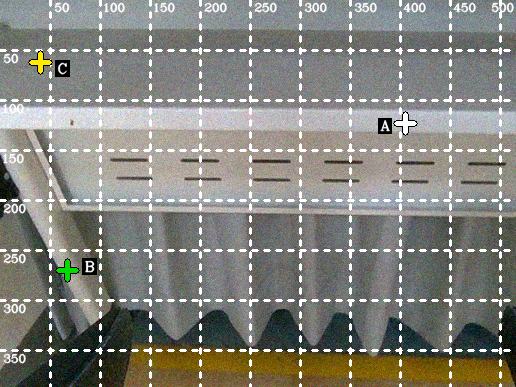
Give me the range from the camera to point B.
23.6 inches.
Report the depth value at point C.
17.5 inches.
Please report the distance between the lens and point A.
13.2 inches.
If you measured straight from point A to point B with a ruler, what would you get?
18.5 inches.
